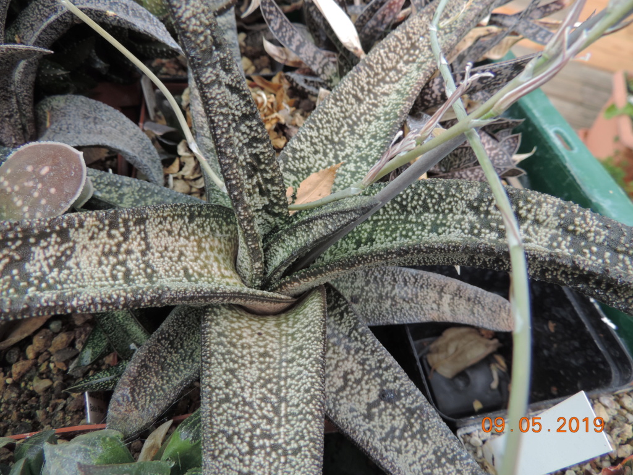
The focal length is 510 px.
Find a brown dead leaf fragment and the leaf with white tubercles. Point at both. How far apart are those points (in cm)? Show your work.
Brown dead leaf fragment: at (458, 350), depth ≈ 25.9 cm
Leaf with white tubercles: at (421, 298), depth ≈ 22.4 cm
Offset across the image ≈ 4.0 cm
Depth offset = 25.9 - 22.4 = 3.5 cm
Total distance = √(offset across the image² + depth offset²) = √(4.0² + 3.5²) = 5.3 cm
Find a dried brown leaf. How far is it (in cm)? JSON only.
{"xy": [316, 185], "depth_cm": 18.5}
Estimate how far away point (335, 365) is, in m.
0.186
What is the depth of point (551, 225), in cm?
15.6
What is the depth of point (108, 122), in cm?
23.0
